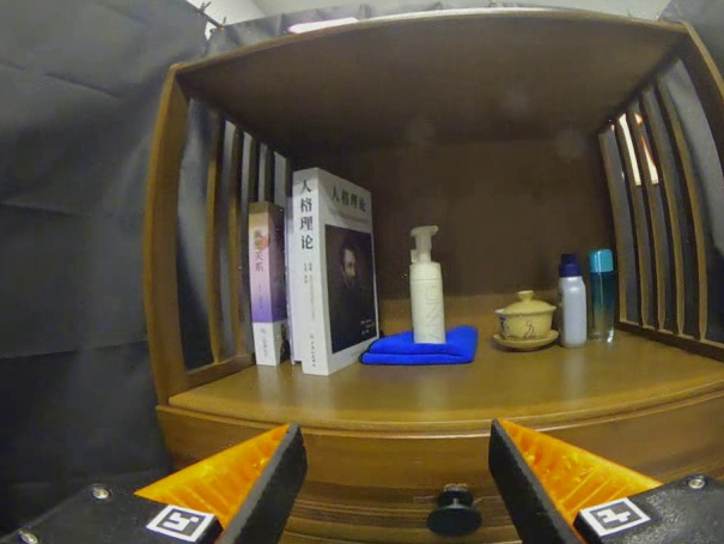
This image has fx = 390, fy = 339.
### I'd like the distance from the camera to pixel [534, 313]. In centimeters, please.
45.0 cm.

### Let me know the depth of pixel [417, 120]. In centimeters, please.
51.4 cm.

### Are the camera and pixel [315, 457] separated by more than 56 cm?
No.

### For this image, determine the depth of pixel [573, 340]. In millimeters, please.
439 mm.

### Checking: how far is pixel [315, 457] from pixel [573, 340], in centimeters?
35.4 cm.

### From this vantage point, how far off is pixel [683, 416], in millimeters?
206 mm.

